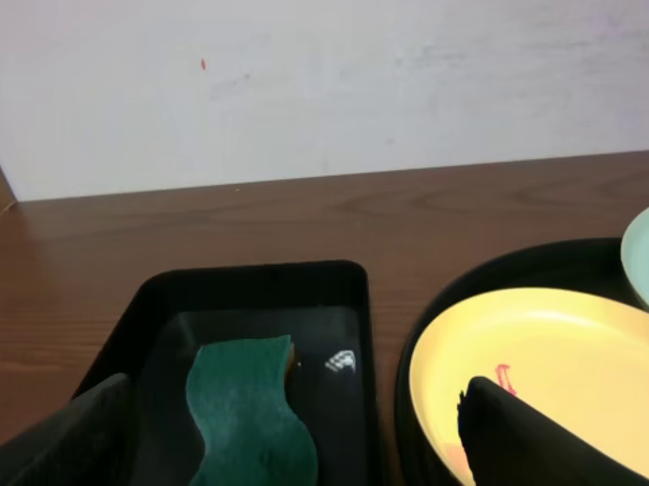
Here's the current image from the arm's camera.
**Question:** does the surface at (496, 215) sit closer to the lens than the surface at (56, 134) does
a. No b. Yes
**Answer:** b. Yes

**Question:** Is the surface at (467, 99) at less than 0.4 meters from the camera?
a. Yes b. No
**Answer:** b. No

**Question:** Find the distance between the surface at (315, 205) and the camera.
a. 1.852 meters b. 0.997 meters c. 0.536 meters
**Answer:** c. 0.536 meters

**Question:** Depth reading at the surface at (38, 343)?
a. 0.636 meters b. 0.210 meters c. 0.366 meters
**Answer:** c. 0.366 meters

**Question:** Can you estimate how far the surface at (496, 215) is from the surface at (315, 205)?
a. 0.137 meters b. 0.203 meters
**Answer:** b. 0.203 meters

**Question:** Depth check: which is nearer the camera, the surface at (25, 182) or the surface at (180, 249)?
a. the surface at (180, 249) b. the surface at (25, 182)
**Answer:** a. the surface at (180, 249)

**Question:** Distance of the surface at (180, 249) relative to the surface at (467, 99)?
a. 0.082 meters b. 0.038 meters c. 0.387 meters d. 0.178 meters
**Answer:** c. 0.387 meters

